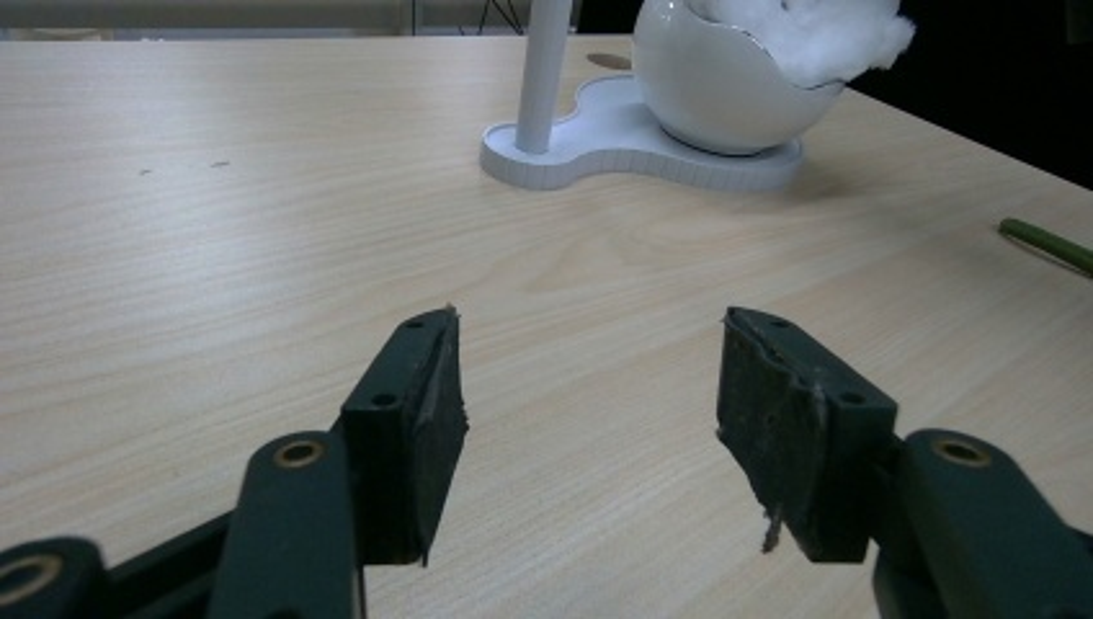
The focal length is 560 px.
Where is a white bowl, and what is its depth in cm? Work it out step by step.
Position in the image: (725, 104)
Endpoints: (634, 44), (800, 132)
Size in the image = √((800 - 634)² + (132 - 44)²) = 188 px
True size ≈ 11.5 cm
Distance from the camera = focal length · true size / size in the image = 560 · 11.5 / 188 = 34.3 cm
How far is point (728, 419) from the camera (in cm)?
10.0
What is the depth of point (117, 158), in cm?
27.2
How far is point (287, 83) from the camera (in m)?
0.377
